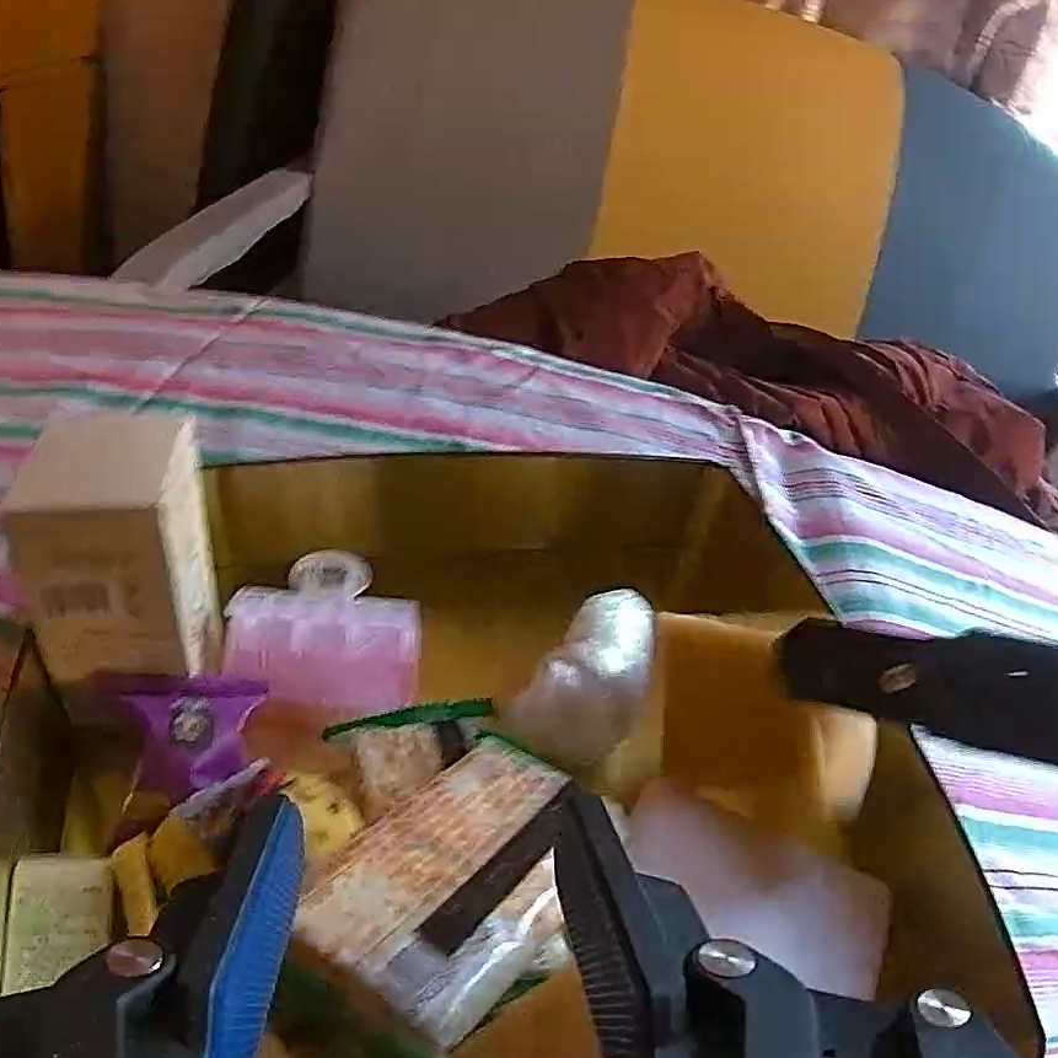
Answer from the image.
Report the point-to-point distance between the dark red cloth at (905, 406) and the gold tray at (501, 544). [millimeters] 436 millimetres
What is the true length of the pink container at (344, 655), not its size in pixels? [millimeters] 64 millimetres
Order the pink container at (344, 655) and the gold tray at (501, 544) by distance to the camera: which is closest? The pink container
